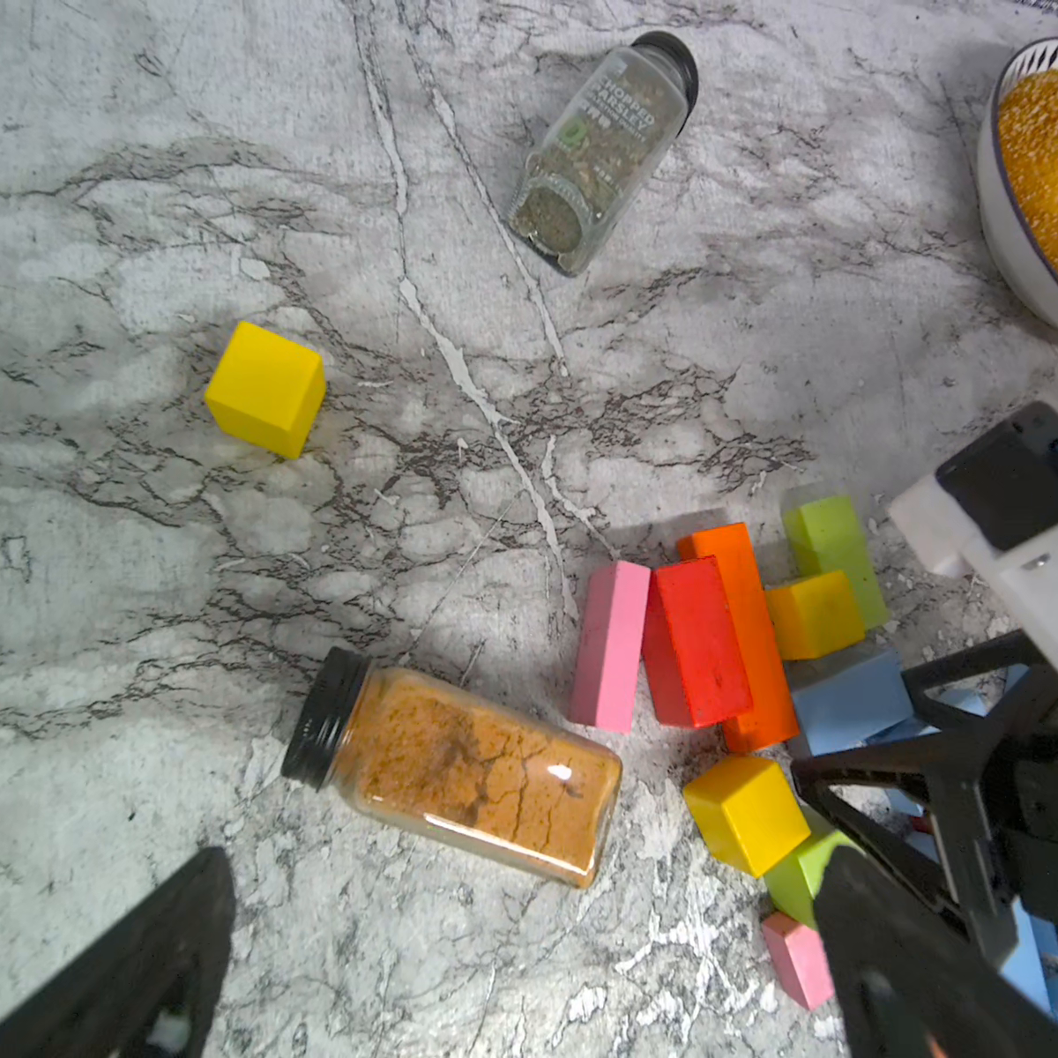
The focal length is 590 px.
Query: If the yellow cube near (264, 388) were picked up and set down at the parsley jar near (604, 151), which way would it have moved across the image: left or right?
Result: Right.
Query: To bring the spice jar near (465, 775) to the yellow cube near (264, 388), should the robot move it toward the left or the right side of the image?
Result: Left.
Query: As seen in the frame, should the yellow cube near (264, 388) be carried up or down to reach the parsley jar near (604, 151)?
Result: Up.
Query: Compared to the parsley jar near (604, 151), which way vertically is the spice jar near (465, 775) in the image, down or up?
Result: Down.
